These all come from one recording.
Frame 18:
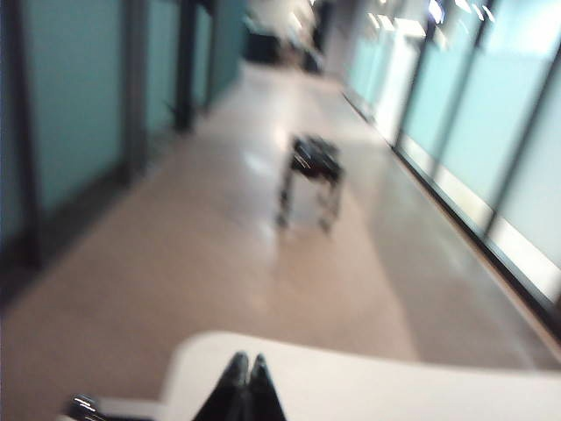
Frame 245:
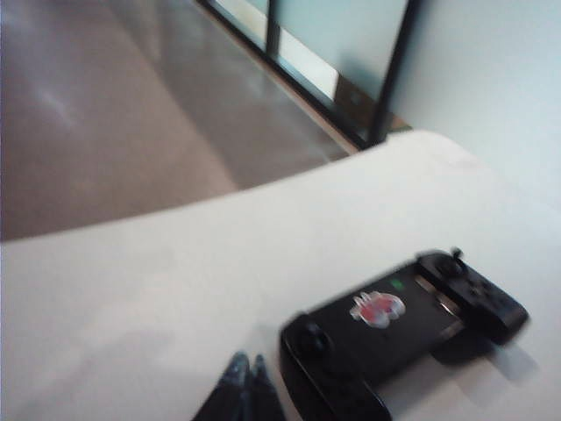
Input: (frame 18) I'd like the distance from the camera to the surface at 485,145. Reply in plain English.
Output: Judging by eye, the surface at 485,145 is 9.1 ft from the camera.
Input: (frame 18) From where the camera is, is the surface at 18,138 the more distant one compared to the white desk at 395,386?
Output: Yes.
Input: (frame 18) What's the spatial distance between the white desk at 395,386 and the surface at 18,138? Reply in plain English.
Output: The distance separating the white desk at 395,386 and the surface at 18,138 is roughly 5.1 ft.
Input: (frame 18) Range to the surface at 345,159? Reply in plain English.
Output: From the lens, the surface at 345,159 is about 13.5 ft away.
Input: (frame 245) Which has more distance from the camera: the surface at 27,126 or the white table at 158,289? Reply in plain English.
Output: Comparing the surface at 27,126 and the white table at 158,289, the more distant object is the surface at 27,126.
